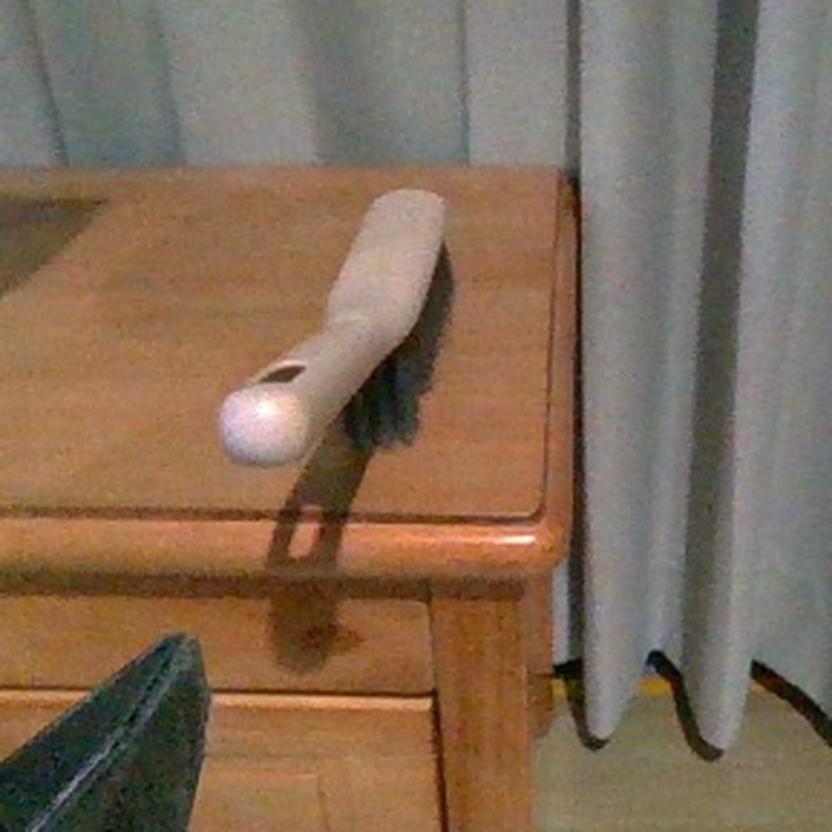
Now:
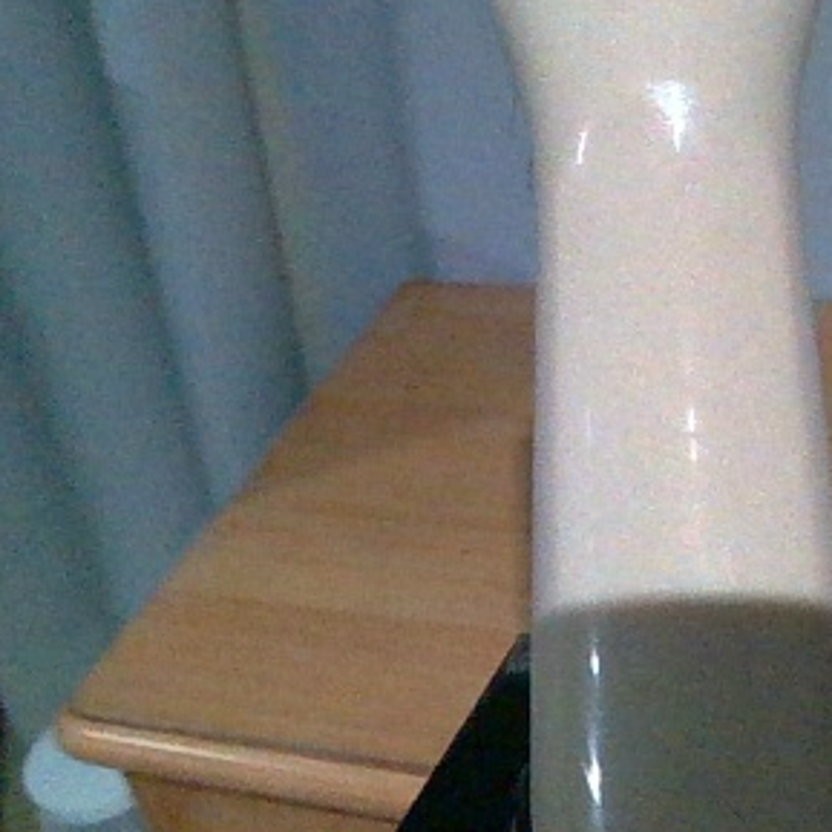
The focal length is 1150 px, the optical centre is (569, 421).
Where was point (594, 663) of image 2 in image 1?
moved
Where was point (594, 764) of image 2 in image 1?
moved
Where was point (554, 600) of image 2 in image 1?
moved
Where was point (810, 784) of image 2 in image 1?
on the gripper
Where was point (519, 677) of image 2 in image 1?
on the gripper
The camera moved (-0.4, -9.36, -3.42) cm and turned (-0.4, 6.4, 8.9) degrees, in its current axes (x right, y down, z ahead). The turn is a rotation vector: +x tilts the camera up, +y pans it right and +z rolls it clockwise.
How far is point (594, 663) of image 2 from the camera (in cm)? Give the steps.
In image 1: it moved, so can't triangulate
Depth ≈ 7.6 cm
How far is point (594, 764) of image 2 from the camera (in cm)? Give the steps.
In image 1: it moved, so can't triangulate
Depth ≈ 7.3 cm
